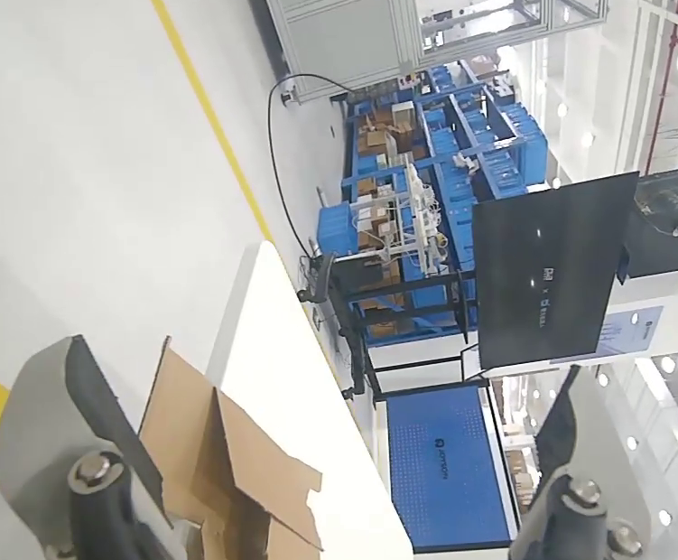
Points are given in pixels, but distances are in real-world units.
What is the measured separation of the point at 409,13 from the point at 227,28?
3.875ft

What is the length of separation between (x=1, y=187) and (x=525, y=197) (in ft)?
7.089

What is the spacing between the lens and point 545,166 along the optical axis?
4209 millimetres

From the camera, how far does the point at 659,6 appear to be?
15.878ft

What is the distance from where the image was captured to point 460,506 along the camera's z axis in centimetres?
327.6

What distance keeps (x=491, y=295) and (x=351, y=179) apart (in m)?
2.515

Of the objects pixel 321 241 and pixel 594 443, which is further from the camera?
pixel 321 241

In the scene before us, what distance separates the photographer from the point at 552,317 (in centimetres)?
276.9

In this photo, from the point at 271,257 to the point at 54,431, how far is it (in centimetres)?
32.5

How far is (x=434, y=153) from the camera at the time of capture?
457.6 cm

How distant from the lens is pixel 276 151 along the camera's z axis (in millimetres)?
2685

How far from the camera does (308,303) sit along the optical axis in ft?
8.687

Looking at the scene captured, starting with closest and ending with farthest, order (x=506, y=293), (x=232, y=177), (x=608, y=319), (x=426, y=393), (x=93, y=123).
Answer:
(x=93, y=123), (x=232, y=177), (x=506, y=293), (x=608, y=319), (x=426, y=393)

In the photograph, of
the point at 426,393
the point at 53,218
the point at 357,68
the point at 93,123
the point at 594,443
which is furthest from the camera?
the point at 426,393

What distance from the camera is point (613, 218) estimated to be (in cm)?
230.1

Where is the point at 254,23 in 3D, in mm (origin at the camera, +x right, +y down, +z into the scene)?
(-499, -1498, 2750)

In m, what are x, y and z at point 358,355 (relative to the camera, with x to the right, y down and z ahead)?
(0.145, 0.553, 3.148)

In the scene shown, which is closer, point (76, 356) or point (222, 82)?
point (76, 356)

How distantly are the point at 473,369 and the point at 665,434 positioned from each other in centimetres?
311.9

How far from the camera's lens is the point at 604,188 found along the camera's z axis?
2.212 metres

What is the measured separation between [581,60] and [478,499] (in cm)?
532.8

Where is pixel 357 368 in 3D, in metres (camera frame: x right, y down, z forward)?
(0.140, 0.648, 3.150)

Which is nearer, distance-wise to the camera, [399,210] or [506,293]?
[506,293]
